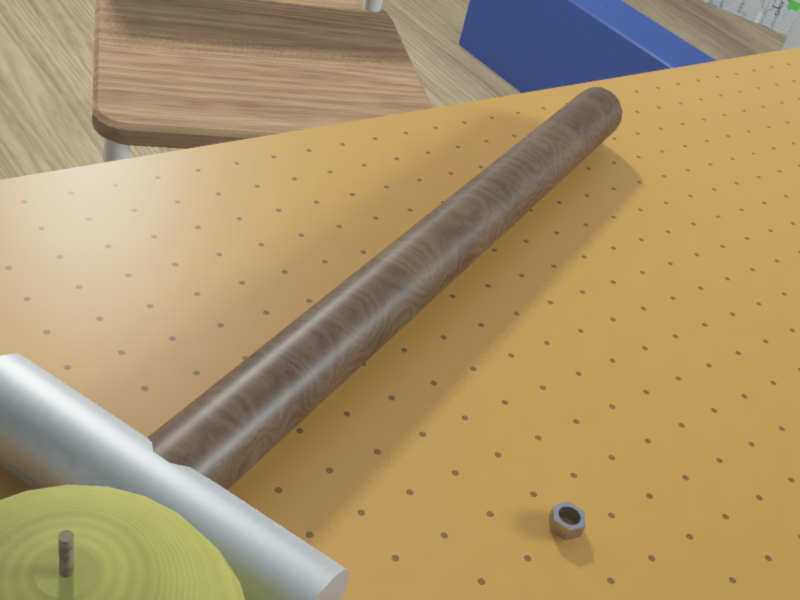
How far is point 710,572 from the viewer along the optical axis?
0.985 feet

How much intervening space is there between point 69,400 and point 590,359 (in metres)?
0.184

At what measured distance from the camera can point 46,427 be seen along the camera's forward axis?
10.25 inches

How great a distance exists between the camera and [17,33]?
7.323 feet

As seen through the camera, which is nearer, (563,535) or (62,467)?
(62,467)

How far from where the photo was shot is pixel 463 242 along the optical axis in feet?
1.210

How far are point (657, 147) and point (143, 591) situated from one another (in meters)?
0.389

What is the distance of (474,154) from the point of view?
46.4 centimetres

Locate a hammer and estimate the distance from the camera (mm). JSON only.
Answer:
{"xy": [286, 373], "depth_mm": 293}

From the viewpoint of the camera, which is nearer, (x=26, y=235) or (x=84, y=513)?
(x=84, y=513)

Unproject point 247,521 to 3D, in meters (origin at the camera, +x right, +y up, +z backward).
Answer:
(-0.037, -0.054, -0.248)

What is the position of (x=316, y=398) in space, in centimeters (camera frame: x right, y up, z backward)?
(-2.5, -2.9, -30.2)

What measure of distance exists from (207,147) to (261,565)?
0.227 metres

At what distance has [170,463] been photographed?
0.848ft

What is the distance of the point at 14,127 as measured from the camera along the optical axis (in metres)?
1.949

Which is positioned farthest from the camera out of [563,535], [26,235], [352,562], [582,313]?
[582,313]

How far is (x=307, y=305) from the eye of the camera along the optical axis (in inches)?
14.08

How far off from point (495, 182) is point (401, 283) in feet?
0.265
